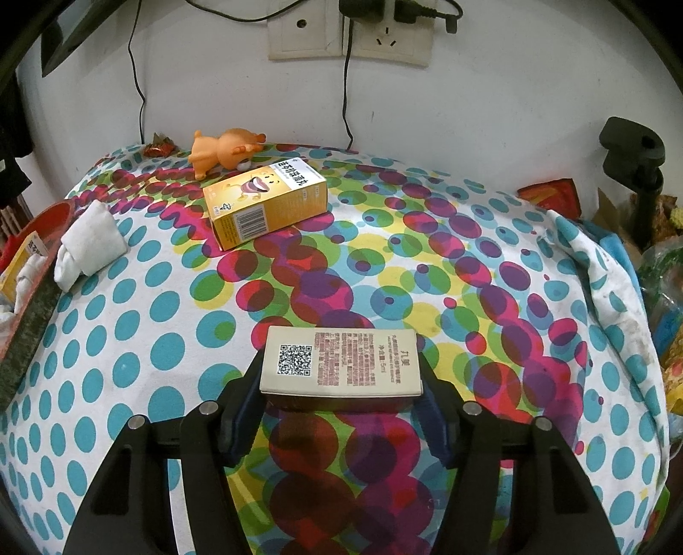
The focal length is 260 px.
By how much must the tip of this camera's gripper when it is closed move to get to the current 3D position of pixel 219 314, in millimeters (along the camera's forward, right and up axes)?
(11, -71, 22)

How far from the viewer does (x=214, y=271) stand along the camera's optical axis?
0.160m

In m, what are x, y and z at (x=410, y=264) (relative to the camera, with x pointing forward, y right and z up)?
(0.165, 0.045, 0.016)

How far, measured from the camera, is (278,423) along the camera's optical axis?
10.5 centimetres

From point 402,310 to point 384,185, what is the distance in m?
0.135

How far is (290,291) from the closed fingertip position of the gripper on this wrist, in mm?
51

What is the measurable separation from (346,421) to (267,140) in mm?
320

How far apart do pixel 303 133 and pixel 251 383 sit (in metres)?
0.284

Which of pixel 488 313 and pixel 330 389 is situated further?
pixel 488 313

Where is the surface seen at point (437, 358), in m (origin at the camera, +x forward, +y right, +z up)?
(0.125, 0.050, -0.035)

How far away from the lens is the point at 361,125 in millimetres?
245

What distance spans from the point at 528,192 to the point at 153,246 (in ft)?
1.245

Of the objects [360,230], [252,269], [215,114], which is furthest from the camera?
[215,114]

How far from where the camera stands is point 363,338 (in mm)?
100

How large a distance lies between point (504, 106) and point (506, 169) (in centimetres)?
7.4

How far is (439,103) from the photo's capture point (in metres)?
0.200

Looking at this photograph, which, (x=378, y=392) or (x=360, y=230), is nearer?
(x=378, y=392)

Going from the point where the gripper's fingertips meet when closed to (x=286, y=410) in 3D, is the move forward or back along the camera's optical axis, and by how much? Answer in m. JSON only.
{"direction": "back", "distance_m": 0.022}

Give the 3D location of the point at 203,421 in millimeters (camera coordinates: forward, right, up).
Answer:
(66, -42, -41)

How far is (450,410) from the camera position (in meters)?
0.074

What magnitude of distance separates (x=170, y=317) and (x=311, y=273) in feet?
0.310

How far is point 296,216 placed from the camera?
0.604 feet

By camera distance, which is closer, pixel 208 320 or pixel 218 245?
pixel 208 320

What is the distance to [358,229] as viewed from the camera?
18.6cm

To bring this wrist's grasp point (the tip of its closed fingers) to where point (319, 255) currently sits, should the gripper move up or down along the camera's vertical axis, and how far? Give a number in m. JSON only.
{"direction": "up", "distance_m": 0.059}

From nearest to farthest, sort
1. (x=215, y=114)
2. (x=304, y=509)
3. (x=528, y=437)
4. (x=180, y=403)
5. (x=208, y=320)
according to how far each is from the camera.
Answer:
(x=528, y=437) → (x=304, y=509) → (x=180, y=403) → (x=208, y=320) → (x=215, y=114)

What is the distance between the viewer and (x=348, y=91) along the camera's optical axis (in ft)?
0.712
